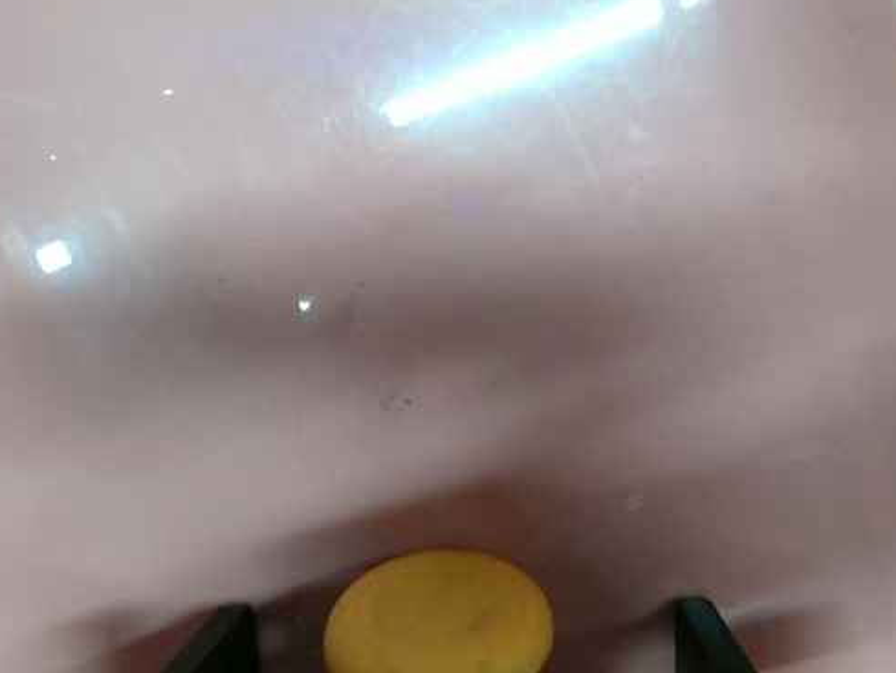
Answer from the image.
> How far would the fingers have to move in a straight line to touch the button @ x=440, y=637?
40 mm.
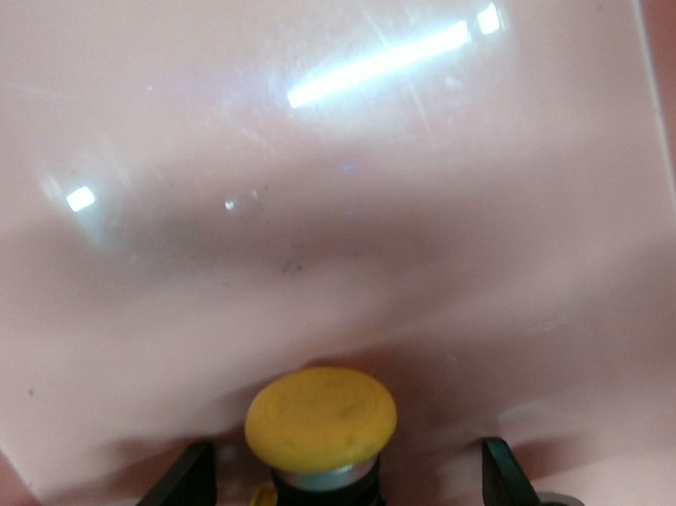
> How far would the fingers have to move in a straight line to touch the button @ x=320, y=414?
45 mm.
